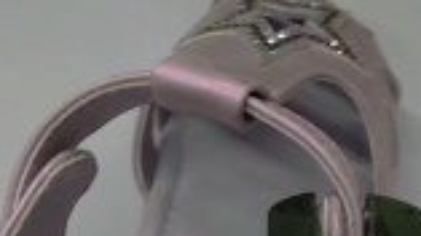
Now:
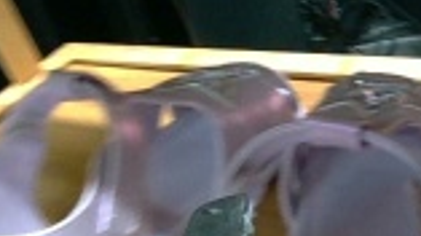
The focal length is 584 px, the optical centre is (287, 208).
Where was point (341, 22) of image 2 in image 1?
out of view
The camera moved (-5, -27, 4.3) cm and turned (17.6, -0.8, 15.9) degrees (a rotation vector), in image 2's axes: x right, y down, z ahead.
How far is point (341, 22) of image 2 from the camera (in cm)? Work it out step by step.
Match in image 1: out of view, so can't triangulate
Depth by eye ~ 199.3 cm
